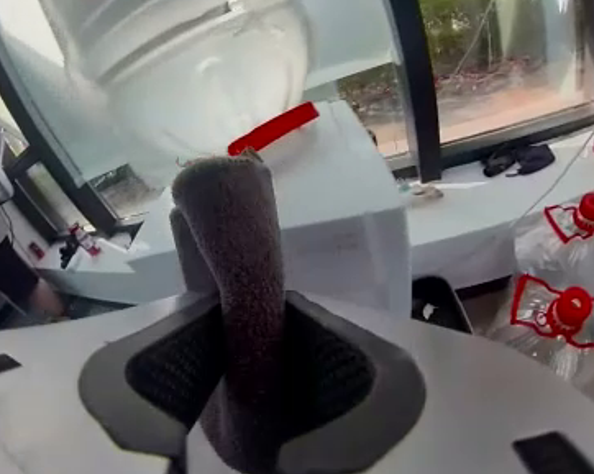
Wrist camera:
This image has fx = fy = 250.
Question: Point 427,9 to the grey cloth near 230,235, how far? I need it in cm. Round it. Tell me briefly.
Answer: 86 centimeters

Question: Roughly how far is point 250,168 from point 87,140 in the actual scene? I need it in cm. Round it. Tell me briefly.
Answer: It's about 134 centimeters.

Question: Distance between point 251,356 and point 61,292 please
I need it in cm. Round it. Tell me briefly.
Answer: About 239 centimeters.

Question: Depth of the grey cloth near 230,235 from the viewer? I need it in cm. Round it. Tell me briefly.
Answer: It's roughly 9 centimeters from the lens.

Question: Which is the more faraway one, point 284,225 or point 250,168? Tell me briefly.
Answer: Farther: point 284,225

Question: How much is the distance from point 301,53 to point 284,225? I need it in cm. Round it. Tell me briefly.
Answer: Around 16 centimeters, point to point.

